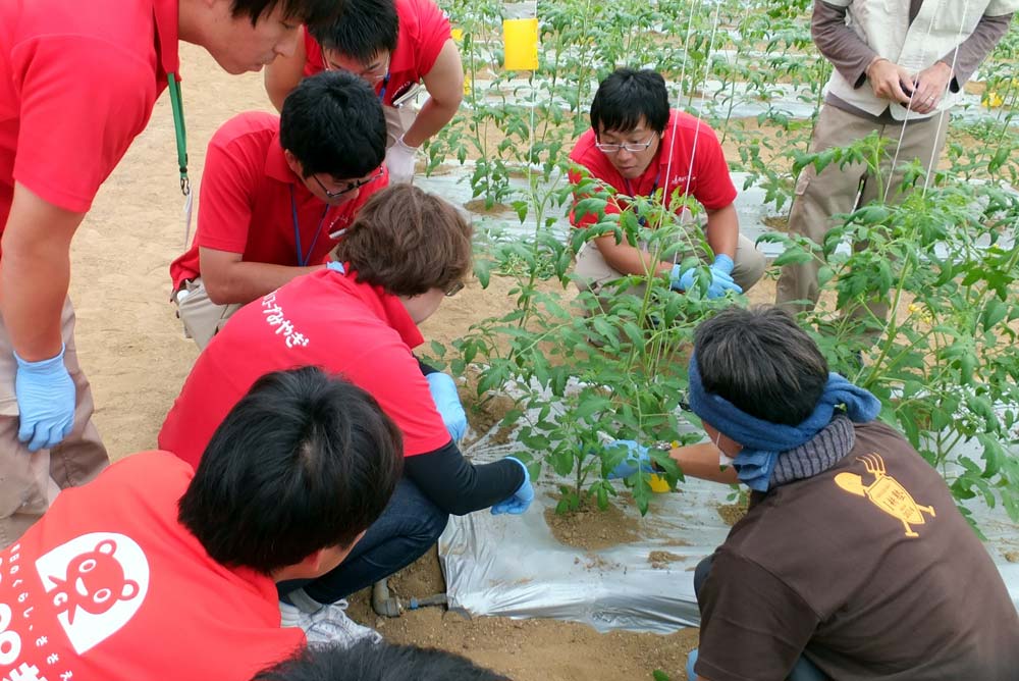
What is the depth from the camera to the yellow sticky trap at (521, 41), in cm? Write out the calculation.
Opposite edges: (520, 18), (521, 71)
Real size across the view ≈ 14.3 cm
Apparent size = √((521 − 520)² + (71 − 18)²) = 53 px
Focal length ≈ 870 px
Depth = focal length × real size / apparent size = 870 × 14.3 / 53 = 234.7 cm
